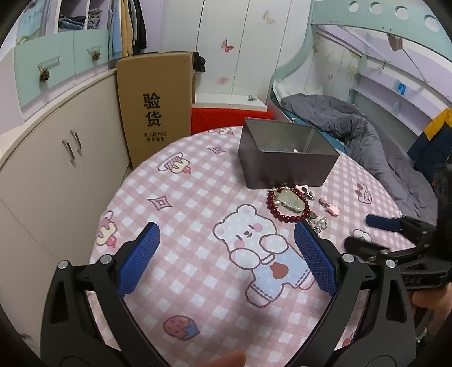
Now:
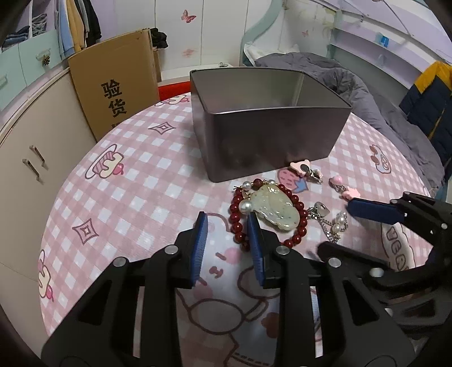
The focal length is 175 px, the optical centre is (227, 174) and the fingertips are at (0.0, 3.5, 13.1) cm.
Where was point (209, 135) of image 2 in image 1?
[256, 162]
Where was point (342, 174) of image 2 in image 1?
[329, 198]
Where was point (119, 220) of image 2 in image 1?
[188, 199]
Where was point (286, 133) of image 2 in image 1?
[297, 168]
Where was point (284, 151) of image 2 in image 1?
[293, 178]
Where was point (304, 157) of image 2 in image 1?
[305, 183]
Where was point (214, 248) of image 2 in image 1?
[248, 222]
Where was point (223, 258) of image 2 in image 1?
[252, 227]
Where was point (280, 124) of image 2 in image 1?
[294, 162]
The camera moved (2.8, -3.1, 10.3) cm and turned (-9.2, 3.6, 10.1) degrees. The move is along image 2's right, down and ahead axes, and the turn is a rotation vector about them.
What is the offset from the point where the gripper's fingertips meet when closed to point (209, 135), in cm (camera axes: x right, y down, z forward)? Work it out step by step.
Same point in image 1: (256, 162)
Lens distortion: small
Corrected for the turn = (256, 162) rotated by (9.2, -3.6, -10.1) degrees = (240, 129)
Parallax in x = 240 - 209 = 31 px
Pixels from centre = 240 - 227 = 13 px
Depth = (focal length · move right - pixels from centre · move ahead) / parallax = (175 · 2.8 - 13 · 10.3) / 31 = (490 - 133.9) / 31 = 356.1 / 31 = 11.5 cm
Right of the camera = (x - centre x) · depth / focal length = (209 - 227) · 11.5 / 175 = -1.2 cm
Down from the camera = (y - centre y) · depth / focal length = (135 - 174) · 11.5 / 175 = -2.6 cm
Offset = (right, down, depth) - fingertips = (-1.2, -2.6, 11.5) - (0.0, 3.5, 13.1) = (-1.2, -6.1, -1.6) cm
Between the fingers? no
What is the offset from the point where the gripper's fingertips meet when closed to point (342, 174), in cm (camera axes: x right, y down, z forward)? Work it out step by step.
Same point in image 1: (329, 198)
Lens distortion: large, but it mostly cancels out here
Corrected for the turn = (329, 198) rotated by (9.2, -3.6, -10.1) degrees = (315, 153)
Parallax in x = 315 - 342 = -27 px
Pixels from centre = 315 - 227 = 88 px
Depth = (focal length · move right - pixels from centre · move ahead) / parallax = (175 · 2.8 - 88 · 10.3) / (-27) = (490 - 906.4) / (-27) = -416.4 / (-27) = 15.4 cm
Right of the camera ≈ 12.0 cm
Down from the camera ≈ 0.1 cm
Offset = (right, down, depth) - fingertips = (12.0, 0.1, 15.4) - (0.0, 3.5, 13.1) = (12.0, -3.4, 2.3) cm
Between the fingers? no
